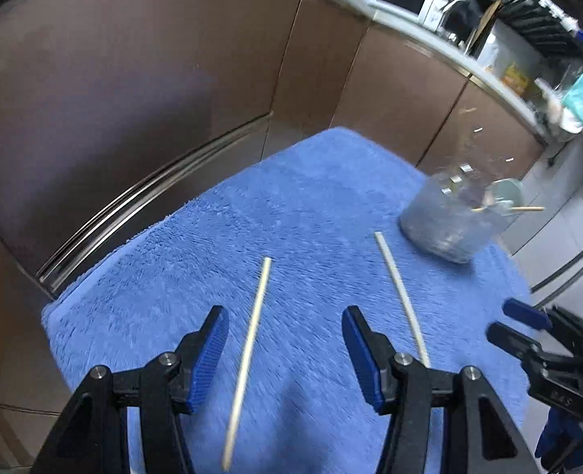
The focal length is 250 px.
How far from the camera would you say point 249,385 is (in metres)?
0.166

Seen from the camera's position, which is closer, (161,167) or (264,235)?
(264,235)

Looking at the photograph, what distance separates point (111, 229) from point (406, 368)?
0.366m

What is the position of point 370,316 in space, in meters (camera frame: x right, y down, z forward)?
(0.081, 0.080, 0.233)

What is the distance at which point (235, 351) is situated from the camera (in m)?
0.181

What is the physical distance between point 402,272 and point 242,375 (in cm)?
21.7

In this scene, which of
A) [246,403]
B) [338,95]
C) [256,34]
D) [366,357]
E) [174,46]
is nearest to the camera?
[366,357]

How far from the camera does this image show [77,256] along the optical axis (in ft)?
0.773

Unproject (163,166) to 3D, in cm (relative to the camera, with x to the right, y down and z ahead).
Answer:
(-19.4, -10.9, 33.4)

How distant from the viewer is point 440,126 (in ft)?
2.712

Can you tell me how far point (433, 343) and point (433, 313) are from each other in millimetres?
39

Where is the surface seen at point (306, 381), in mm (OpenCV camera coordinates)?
(13, 118, 179)

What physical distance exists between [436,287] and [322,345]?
0.605 ft

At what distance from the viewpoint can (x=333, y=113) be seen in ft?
3.412

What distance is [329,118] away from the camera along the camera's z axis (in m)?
1.032

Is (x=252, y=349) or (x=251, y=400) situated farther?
(x=252, y=349)

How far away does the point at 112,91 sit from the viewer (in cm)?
18.0

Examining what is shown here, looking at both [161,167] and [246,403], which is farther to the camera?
[161,167]

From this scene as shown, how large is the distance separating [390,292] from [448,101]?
3.061 ft

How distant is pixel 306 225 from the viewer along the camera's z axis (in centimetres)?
28.5

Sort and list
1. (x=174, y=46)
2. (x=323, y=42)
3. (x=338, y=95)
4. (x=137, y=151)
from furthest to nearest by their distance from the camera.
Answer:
(x=338, y=95) → (x=323, y=42) → (x=137, y=151) → (x=174, y=46)

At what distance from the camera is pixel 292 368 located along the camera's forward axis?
7.23 inches

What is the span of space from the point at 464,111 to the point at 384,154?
67.0 centimetres
